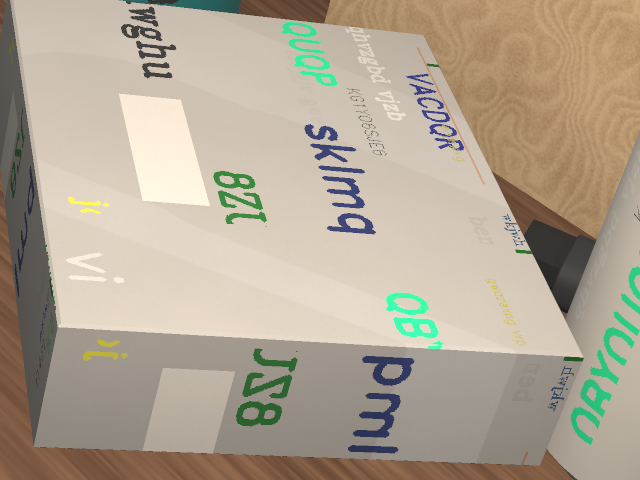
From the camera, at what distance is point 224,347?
45.3 centimetres

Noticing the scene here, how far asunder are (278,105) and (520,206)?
0.357ft

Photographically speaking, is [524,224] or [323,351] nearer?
[323,351]

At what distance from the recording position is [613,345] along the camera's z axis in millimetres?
472

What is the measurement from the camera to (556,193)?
2.010ft

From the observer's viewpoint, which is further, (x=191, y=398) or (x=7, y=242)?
(x=7, y=242)

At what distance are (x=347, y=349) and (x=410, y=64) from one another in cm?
15.8

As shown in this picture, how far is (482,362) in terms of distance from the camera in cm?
47.4

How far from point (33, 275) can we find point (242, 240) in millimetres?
56

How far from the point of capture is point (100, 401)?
0.46 metres

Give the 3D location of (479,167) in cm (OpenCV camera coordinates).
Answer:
(4.8, -2.2, 54.8)

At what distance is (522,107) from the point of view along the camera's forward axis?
24.08 inches

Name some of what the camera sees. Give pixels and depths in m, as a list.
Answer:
- box (264, 244): 0.487 m

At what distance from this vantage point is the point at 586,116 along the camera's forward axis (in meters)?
0.60

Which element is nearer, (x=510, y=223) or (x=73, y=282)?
(x=73, y=282)

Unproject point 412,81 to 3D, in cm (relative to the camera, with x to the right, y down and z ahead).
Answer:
(3.0, -5.1, 58.3)

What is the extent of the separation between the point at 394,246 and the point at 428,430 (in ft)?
0.17

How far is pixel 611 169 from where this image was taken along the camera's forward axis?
1.953ft
